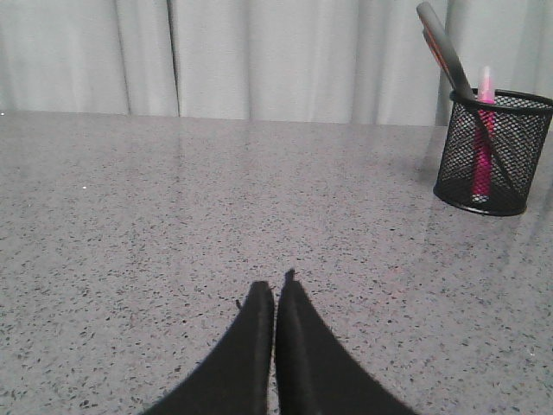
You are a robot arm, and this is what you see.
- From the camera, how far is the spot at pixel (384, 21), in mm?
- 619 mm
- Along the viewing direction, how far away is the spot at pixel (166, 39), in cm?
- 59.6 cm
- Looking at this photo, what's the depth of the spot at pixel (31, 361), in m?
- 0.205 m
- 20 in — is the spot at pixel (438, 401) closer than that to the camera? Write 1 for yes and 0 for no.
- 1
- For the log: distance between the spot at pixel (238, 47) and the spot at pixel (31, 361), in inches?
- 19.8 in
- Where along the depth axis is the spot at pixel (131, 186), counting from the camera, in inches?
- 15.7 in
